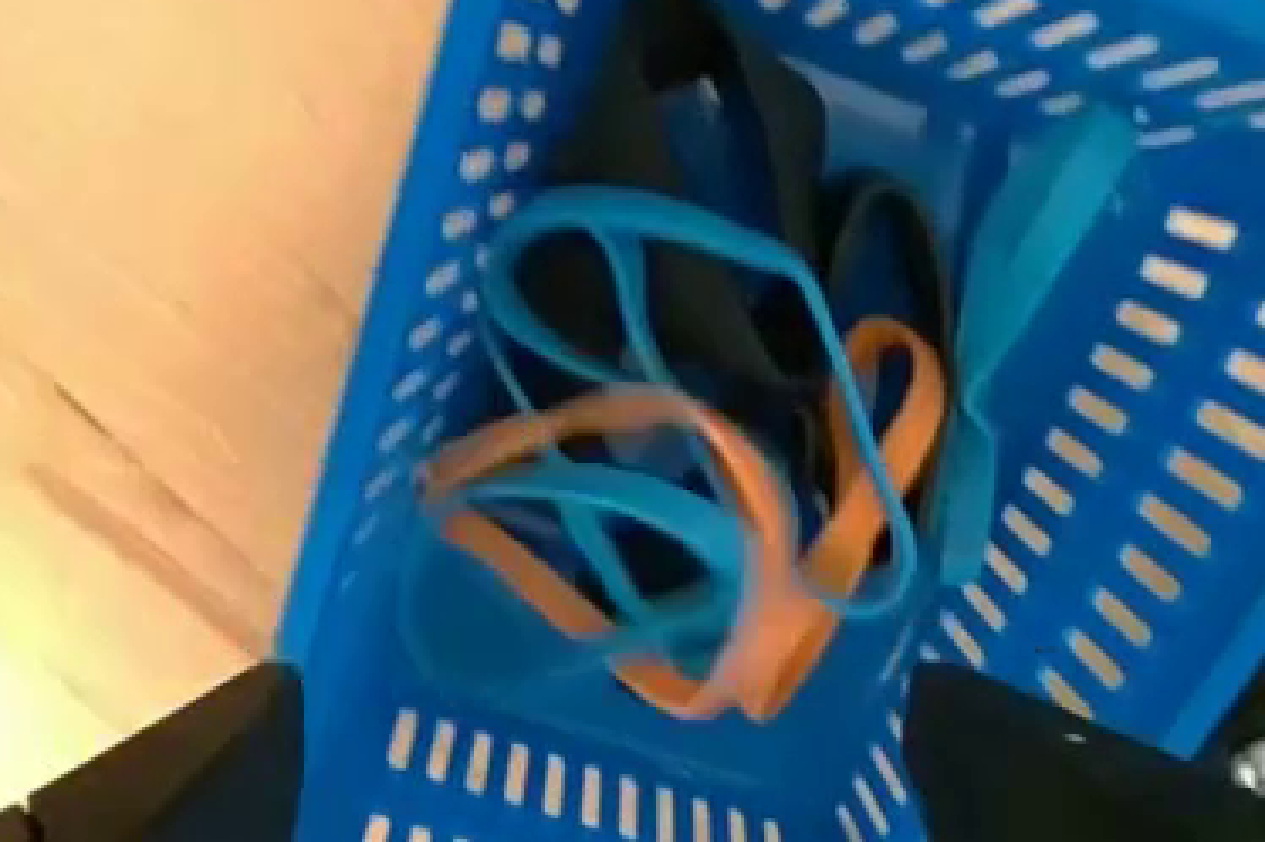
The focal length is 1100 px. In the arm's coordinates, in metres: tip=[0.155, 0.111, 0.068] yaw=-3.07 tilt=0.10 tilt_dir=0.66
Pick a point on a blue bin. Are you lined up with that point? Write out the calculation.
Blue bin: pixel (1199, 366)
Going straight down, the gripper lands at: (621, 515)
Error right in the image ≈ 0.077 m
Error up in the image ≈ 0.022 m
Image right, in the arm's axes = (cos(yaw), sin(yaw)) = (cos(-3.07), sin(-3.07)) = (-0.997, -0.072)
Image up, in the arm's axes = (-sin(yaw), cos(yaw)) = (0.072, -0.997)
Move = error right × image right + error up × image up = 0.077 × (-0.997, -0.072) + 0.022 × (0.072, -0.997) = (-0.075, -0.027) m
Target = tip + move = (0.155, 0.111) + (-0.075, -0.027) = (0.080, 0.084) m
Distance to move = √((-0.075)² + (-0.027)²) = 0.080 m
Lined up (within 0.02 m)? 0.080 ≥ 0.02, so no
